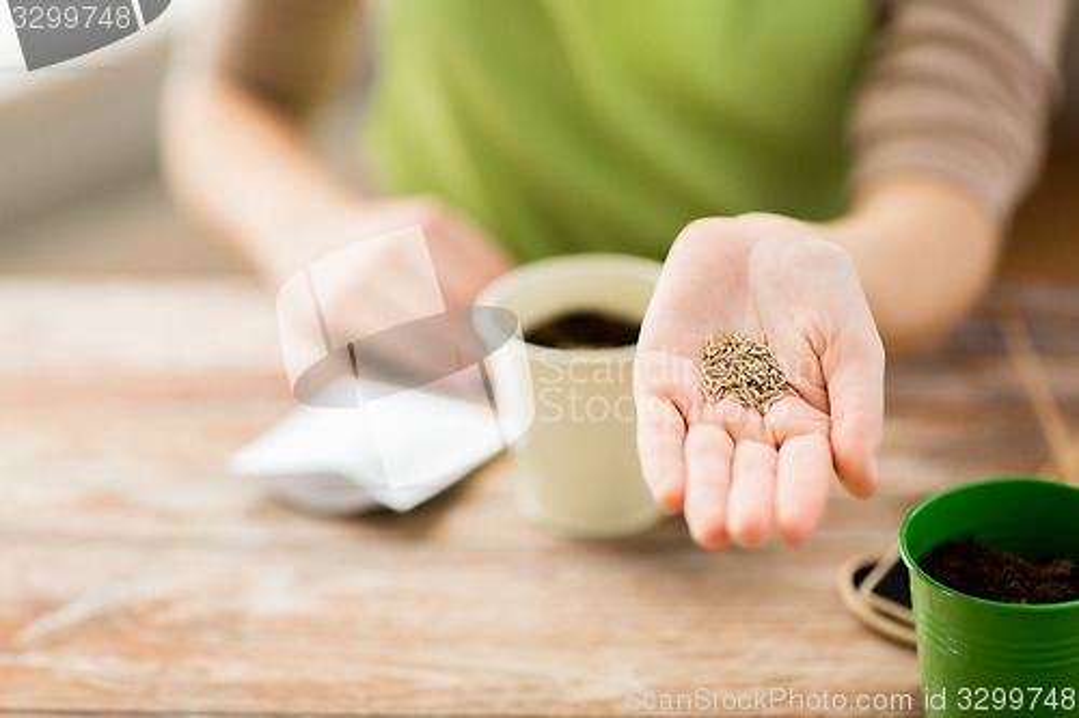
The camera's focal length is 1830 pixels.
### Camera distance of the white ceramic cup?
about 65.7 cm

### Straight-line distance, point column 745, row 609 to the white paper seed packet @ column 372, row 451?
about 17.2 cm

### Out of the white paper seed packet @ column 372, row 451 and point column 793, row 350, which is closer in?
point column 793, row 350

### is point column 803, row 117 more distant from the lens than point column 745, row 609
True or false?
true

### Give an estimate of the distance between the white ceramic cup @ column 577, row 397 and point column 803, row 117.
about 25.0 cm

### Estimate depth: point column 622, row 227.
about 84.8 cm

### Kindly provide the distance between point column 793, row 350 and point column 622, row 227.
about 31.1 cm

